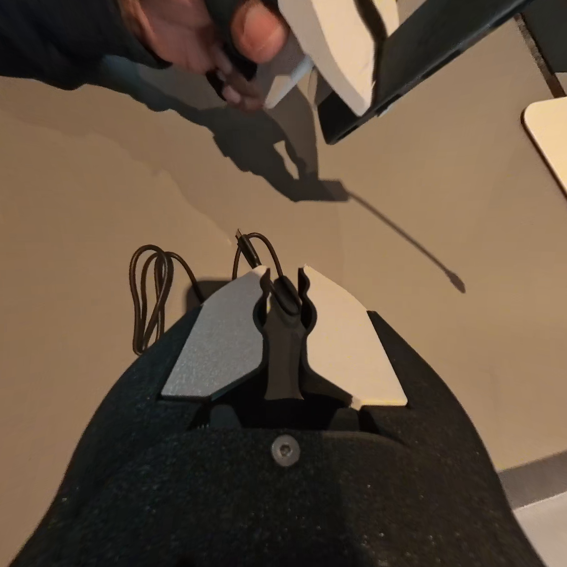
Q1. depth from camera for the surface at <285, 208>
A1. 0.207 metres

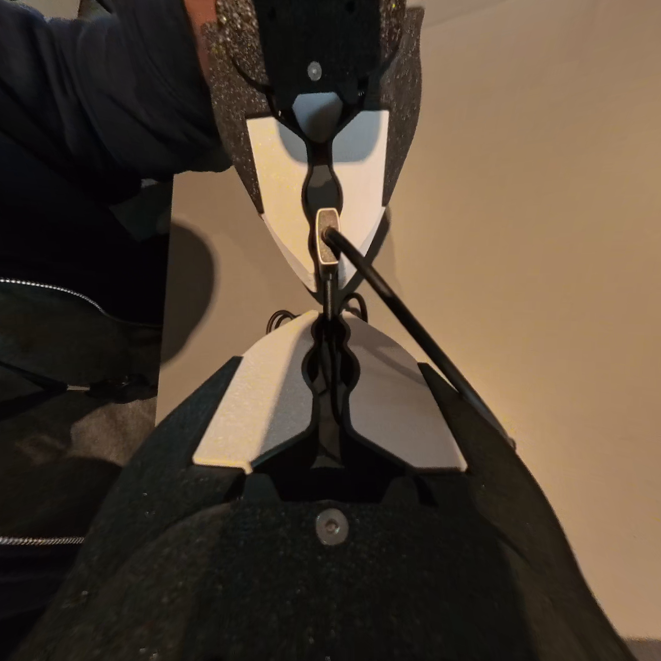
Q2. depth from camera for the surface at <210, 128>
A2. 0.254 metres

